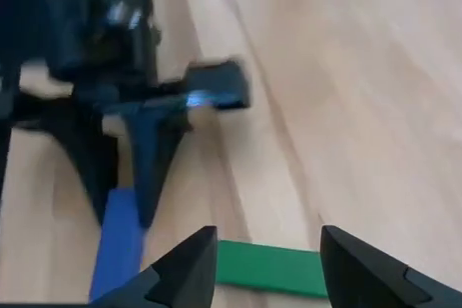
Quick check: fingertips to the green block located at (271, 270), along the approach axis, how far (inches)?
Approx. 2.2 in

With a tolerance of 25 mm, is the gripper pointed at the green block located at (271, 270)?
No

